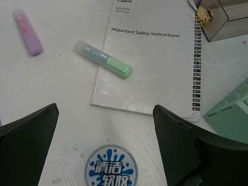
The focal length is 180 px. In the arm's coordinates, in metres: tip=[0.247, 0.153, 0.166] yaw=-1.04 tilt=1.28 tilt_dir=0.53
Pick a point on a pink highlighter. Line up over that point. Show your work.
Pink highlighter: at (28, 32)
Spot straight below the gripper: (107, 135)
Offset right in the picture: about -0.158 m
Offset up in the picture: about 0.191 m
Picture right, in the arm's axes = (cos(yaw), sin(yaw)) = (cos(-1.04), sin(-1.04)) = (0.506, -0.862)
Picture up, in the arm's axes = (-sin(yaw), cos(yaw)) = (0.862, 0.506)
Move = offset right * picture right + offset up * picture up = -0.158 * (0.506, -0.862) + 0.191 * (0.862, 0.506) = (0.085, 0.233) m
New position = tip + move = (0.247, 0.153) + (0.085, 0.233) = (0.332, 0.386) m
Length of the move = sqrt(0.085^2 + 0.233^2) = 0.248 m
Lined up before the move (within 0.02 m)? 0.248 >= 0.02, so no
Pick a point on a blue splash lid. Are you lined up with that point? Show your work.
Blue splash lid: at (110, 170)
Spot straight below the gripper: (107, 135)
Offset right in the picture: about 0.006 m
Offset up in the picture: about -0.051 m
Picture right, in the arm's axes = (cos(yaw), sin(yaw)) = (cos(-1.04), sin(-1.04)) = (0.506, -0.862)
Picture up, in the arm's axes = (-sin(yaw), cos(yaw)) = (0.862, 0.506)
Move = offset right * picture right + offset up * picture up = 0.006 * (0.506, -0.862) + (-0.051) * (0.862, 0.506) = (-0.041, -0.031) m
New position = tip + move = (0.247, 0.153) + (-0.041, -0.031) = (0.206, 0.122) m
Length of the move = sqrt((-0.041)^2 + (-0.031)^2) = 0.051 m
Lined up (within 0.02 m)? 0.051 >= 0.02, so no
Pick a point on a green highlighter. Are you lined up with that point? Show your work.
Green highlighter: at (103, 59)
Spot straight below the gripper: (107, 135)
Offset right in the picture: about -0.008 m
Offset up in the picture: about 0.128 m
Picture right, in the arm's axes = (cos(yaw), sin(yaw)) = (cos(-1.04), sin(-1.04)) = (0.506, -0.862)
Picture up, in the arm's axes = (-sin(yaw), cos(yaw)) = (0.862, 0.506)
Move = offset right * picture right + offset up * picture up = -0.008 * (0.506, -0.862) + 0.128 * (0.862, 0.506) = (0.106, 0.072) m
New position = tip + move = (0.247, 0.153) + (0.106, 0.072) = (0.353, 0.225) m
Length of the move = sqrt(0.106^2 + 0.072^2) = 0.128 m
Lined up (within 0.02 m)? 0.128 >= 0.02, so no
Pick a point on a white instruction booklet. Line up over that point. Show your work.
White instruction booklet: at (149, 55)
Spot straight below the gripper: (107, 135)
Offset right in the picture: about 0.076 m
Offset up in the picture: about 0.144 m
Picture right, in the arm's axes = (cos(yaw), sin(yaw)) = (cos(-1.04), sin(-1.04)) = (0.506, -0.862)
Picture up, in the arm's axes = (-sin(yaw), cos(yaw)) = (0.862, 0.506)
Move = offset right * picture right + offset up * picture up = 0.076 * (0.506, -0.862) + 0.144 * (0.862, 0.506) = (0.163, 0.007) m
New position = tip + move = (0.247, 0.153) + (0.163, 0.007) = (0.410, 0.160) m
Length of the move = sqrt(0.163^2 + 0.007^2) = 0.163 m
Lined up before the move (within 0.02 m)? 0.163 >= 0.02, so no
